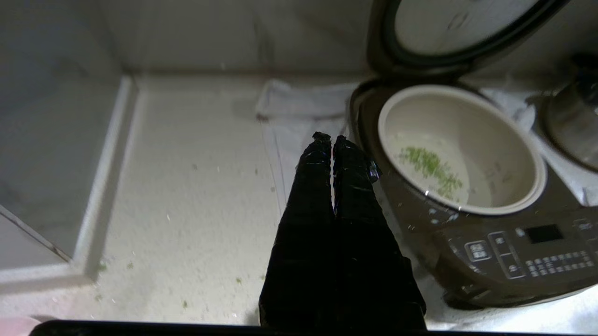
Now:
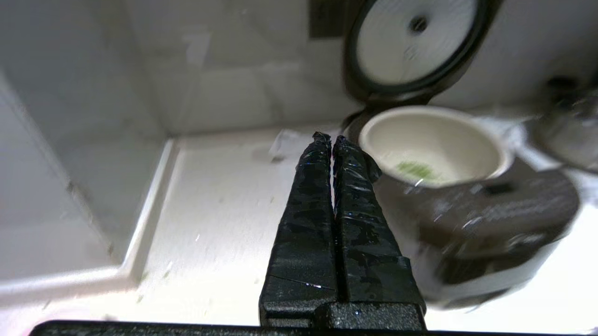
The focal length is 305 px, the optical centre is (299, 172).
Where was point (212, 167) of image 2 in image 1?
[183, 119]
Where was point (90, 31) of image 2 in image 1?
out of view
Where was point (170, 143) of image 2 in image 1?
[127, 82]
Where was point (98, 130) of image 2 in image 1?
[18, 89]
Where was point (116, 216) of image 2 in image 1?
[59, 204]
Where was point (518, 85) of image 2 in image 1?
[540, 57]
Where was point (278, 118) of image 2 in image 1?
[268, 63]
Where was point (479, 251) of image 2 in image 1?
[505, 299]
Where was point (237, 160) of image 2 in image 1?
[214, 112]
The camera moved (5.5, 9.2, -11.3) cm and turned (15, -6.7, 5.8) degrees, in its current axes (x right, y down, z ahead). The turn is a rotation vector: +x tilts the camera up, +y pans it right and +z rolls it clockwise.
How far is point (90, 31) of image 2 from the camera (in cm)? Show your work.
Match in image 1: out of view, so can't triangulate
Depth by eye ≈ 46.5 cm
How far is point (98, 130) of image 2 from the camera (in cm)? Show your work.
Match in image 1: (18, 89)
Lens distortion: small
Without the rotation = (18, 89) rotated by (-15, 6.7, -5.8) degrees = (81, 198)
Disparity in y = 198 - 130 = 68 px
Pixels from centre = 198 - 172 = 26 px
Depth = (focal length * move down - pixels from centre * move ahead) / disparity = (305 * 9.2 - 26 * (-11.3)) / 68 = (2806 - (-293.8)) / 68 = 3099.8 / 68 = 45.6 cm
